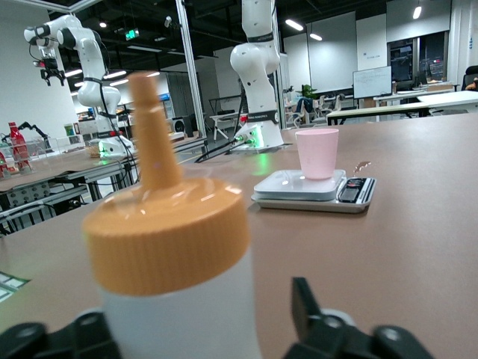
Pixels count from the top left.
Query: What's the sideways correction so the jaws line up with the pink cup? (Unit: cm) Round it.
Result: right by 15
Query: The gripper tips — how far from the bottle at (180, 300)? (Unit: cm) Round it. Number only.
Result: 9
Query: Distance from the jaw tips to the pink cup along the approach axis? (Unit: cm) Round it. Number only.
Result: 34
